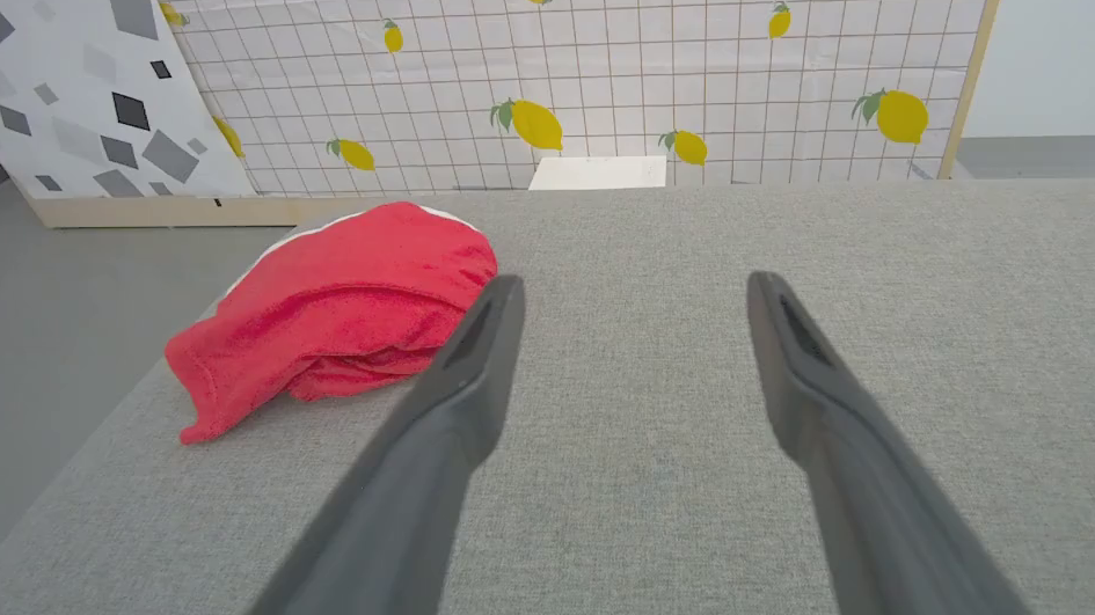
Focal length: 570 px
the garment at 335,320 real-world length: 6.9 inches.
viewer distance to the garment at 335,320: 10.6 inches.
